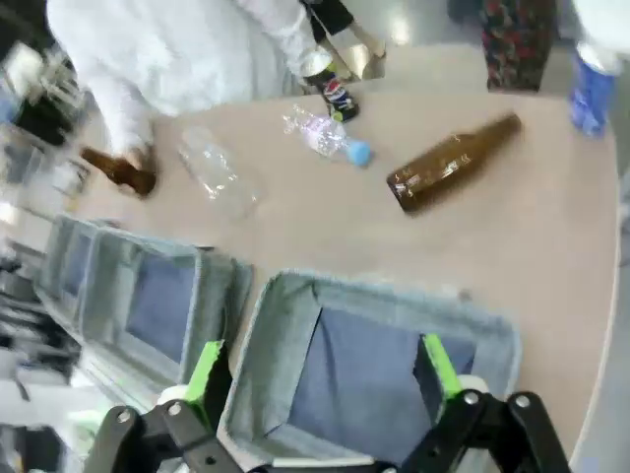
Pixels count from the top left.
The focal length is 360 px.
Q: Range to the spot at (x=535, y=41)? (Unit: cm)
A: 76.8cm, roughly.
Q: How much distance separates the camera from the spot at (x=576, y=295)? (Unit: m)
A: It's 0.325m away.
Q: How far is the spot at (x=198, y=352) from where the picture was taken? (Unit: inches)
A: It's about 17.2in away.
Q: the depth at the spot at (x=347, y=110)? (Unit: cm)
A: Estimated at 52.0cm.
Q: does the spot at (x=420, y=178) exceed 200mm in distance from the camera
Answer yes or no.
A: yes
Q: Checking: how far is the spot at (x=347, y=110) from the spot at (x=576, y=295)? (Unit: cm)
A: About 41.1cm, straight-line.
